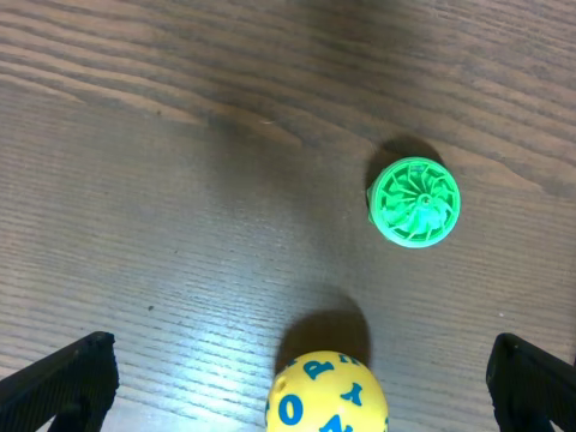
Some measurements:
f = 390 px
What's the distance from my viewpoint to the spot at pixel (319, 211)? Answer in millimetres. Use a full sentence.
The spot at pixel (319, 211) is at a depth of 244 millimetres.
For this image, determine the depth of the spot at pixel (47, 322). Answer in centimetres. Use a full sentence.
The distance between the lens and the spot at pixel (47, 322) is 23.9 centimetres.
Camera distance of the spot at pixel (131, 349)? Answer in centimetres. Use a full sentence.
The range from the camera to the spot at pixel (131, 349) is 24.1 centimetres.
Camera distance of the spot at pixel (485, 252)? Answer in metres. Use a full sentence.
In this image, the depth of the spot at pixel (485, 252) is roughly 0.248 metres.
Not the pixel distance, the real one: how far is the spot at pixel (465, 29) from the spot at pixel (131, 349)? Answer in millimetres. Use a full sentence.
The segment joining the spot at pixel (465, 29) and the spot at pixel (131, 349) has a length of 292 millimetres.
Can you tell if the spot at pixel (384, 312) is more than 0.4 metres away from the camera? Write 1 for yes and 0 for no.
0
